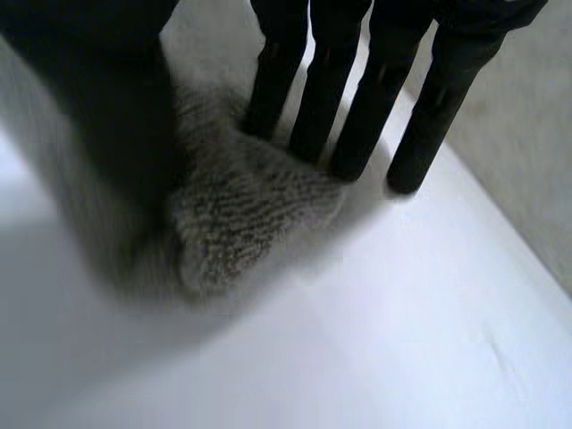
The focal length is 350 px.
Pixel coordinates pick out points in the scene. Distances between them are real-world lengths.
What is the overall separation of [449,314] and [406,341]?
0.070m

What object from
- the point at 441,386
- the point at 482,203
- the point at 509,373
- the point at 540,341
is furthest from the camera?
the point at 482,203

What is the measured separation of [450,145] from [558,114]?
0.504 feet

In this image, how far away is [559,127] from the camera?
523mm

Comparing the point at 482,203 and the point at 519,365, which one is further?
the point at 482,203

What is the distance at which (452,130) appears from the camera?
60.8 cm

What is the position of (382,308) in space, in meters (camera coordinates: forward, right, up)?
(0.205, 0.058, -0.057)

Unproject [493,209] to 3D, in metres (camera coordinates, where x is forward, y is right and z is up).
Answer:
(0.557, 0.336, 0.003)

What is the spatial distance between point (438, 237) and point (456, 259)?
2.6 centimetres

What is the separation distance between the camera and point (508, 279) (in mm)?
392

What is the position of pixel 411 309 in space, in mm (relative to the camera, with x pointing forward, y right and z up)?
(224, 82, -63)

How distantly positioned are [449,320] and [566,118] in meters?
0.458

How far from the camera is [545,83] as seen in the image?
52.2 centimetres

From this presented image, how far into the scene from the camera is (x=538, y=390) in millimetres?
277

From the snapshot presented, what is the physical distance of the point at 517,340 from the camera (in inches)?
12.06

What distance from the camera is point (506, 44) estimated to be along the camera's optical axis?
0.539 meters

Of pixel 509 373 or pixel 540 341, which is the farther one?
pixel 540 341

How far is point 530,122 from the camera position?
54.2 cm

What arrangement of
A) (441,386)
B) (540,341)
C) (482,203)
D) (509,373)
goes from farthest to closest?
(482,203), (540,341), (509,373), (441,386)

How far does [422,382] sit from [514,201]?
503mm

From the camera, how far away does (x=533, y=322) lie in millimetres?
362

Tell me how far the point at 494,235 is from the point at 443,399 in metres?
0.337
